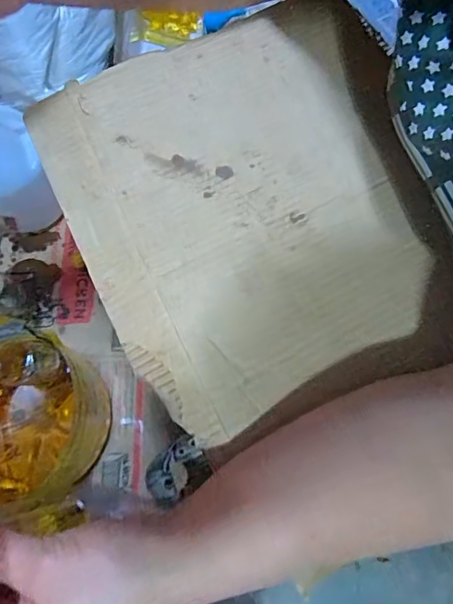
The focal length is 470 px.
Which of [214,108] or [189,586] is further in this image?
[214,108]

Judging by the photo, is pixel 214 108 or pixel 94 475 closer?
pixel 214 108

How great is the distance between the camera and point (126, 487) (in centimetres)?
75.7

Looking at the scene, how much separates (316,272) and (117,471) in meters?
0.524

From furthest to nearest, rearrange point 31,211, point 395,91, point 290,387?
point 31,211 → point 290,387 → point 395,91

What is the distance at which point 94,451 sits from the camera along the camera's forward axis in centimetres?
75.7

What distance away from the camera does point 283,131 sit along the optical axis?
1.201ft

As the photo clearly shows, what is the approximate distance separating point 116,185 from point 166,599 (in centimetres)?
25.5

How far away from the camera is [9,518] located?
2.265ft

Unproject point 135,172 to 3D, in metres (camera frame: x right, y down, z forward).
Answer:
(-0.071, -0.104, 0.355)

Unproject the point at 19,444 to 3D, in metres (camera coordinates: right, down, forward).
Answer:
(-0.294, 0.188, 0.728)

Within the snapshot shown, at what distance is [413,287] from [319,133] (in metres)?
0.140

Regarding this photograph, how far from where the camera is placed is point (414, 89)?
10.53 inches

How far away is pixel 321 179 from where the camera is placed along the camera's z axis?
368mm

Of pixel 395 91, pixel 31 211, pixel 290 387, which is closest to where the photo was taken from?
pixel 395 91

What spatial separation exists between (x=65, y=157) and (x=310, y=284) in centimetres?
21.3

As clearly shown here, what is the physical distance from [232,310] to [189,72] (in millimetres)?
196

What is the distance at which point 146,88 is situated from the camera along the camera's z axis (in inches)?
14.12

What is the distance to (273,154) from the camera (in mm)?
365

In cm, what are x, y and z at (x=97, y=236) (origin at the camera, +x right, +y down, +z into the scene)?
(-9.8, -5.3, 35.3)

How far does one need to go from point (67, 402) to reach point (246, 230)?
19.94 inches

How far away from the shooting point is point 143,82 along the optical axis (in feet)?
1.177
